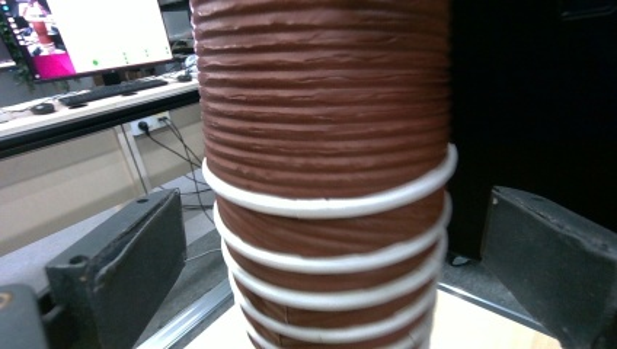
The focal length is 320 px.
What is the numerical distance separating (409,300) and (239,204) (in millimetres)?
62

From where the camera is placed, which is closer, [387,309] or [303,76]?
[303,76]

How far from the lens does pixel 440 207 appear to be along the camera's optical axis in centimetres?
9.7

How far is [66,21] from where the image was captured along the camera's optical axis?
4.281ft

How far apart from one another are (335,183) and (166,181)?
1.538 m

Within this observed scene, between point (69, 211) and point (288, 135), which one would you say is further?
point (69, 211)

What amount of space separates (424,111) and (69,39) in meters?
1.721

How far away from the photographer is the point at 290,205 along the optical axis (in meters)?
0.079

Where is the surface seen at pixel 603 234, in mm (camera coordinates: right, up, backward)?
(59, -12, -63)

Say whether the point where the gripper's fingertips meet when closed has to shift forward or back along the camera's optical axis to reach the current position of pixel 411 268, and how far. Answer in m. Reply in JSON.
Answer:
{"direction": "back", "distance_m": 0.018}

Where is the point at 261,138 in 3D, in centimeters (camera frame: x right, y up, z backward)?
(-1.2, 0.9, -7.8)

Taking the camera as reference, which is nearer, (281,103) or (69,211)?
(281,103)

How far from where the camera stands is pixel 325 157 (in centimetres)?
7.5

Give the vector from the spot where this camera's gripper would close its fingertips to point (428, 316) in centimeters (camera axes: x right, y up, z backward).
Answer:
(3.4, -4.4, -0.1)

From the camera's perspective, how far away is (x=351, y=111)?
0.238 ft

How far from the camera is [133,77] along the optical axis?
1.593 metres

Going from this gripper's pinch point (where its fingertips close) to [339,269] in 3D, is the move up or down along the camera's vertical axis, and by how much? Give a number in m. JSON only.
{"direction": "down", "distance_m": 0.018}

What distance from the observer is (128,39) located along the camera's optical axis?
1.471 m

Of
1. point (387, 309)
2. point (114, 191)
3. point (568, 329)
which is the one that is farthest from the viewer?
point (114, 191)

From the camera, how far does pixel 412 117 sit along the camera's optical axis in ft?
0.255

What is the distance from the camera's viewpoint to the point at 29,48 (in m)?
1.262

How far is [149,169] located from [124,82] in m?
0.536

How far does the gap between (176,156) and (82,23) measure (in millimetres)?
676

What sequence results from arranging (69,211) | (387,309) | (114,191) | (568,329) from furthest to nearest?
(114,191)
(69,211)
(387,309)
(568,329)

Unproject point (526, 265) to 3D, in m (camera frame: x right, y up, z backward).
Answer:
(0.053, -0.022, -0.076)

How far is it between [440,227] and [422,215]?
0.015 m

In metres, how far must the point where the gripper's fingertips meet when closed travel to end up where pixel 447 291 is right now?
0.370
